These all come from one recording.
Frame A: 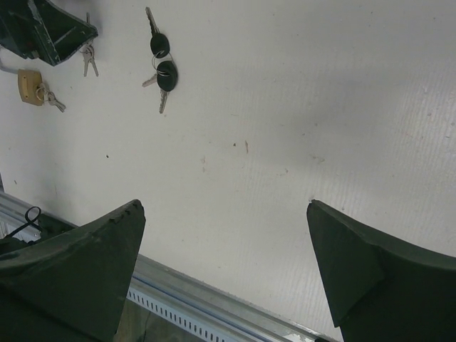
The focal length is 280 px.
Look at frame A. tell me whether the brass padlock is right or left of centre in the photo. Left.
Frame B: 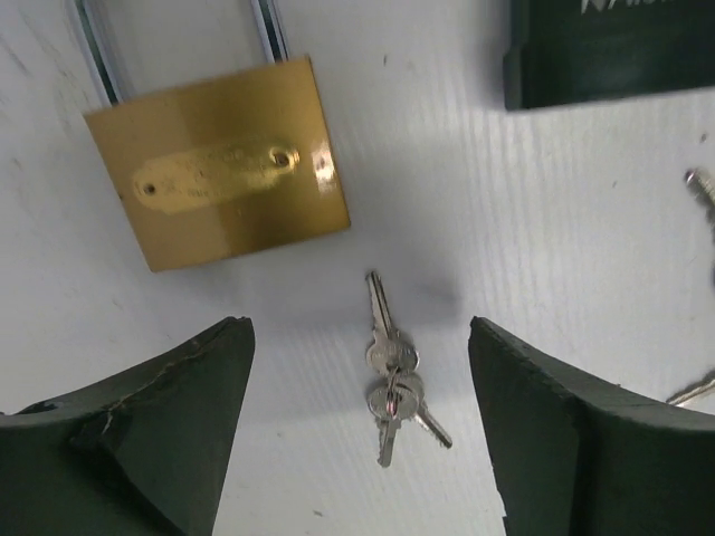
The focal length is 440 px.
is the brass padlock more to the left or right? Left.
